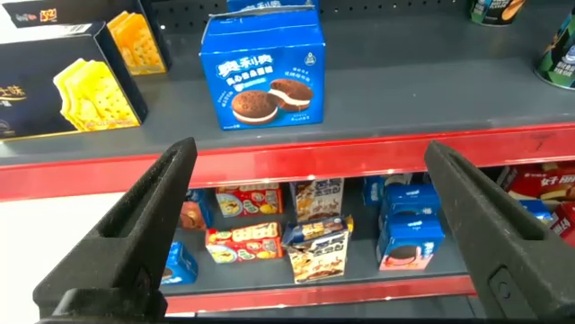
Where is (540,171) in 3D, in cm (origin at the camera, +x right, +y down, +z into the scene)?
(52.4, 1.0, 60.0)

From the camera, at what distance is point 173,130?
0.301 metres

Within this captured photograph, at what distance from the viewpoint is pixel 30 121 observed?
0.949 feet

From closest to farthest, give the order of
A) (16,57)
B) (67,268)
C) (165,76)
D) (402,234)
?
(67,268) → (16,57) → (165,76) → (402,234)

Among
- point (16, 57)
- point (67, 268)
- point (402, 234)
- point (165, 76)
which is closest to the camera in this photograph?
point (67, 268)

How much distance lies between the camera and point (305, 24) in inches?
10.06

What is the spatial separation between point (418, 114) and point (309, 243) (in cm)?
26.8

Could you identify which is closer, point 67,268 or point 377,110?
point 67,268

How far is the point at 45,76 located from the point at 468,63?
45.5 centimetres

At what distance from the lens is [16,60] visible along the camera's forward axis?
248 mm

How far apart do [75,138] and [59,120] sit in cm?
2.2

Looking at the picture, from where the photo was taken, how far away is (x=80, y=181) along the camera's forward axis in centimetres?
29.3

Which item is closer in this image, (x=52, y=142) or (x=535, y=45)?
(x=52, y=142)

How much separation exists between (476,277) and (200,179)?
25.2 centimetres

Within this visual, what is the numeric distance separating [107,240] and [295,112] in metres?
0.227

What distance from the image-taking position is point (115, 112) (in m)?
0.294

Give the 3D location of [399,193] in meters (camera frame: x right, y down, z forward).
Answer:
(0.214, 0.051, 0.559)

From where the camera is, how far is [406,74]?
343mm

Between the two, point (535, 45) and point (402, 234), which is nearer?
point (535, 45)

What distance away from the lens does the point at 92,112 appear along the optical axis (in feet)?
0.952

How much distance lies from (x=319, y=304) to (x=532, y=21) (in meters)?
0.613

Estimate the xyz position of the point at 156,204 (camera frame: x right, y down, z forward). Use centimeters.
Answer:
(-4.0, 1.2, 8.9)

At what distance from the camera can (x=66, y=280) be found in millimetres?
66
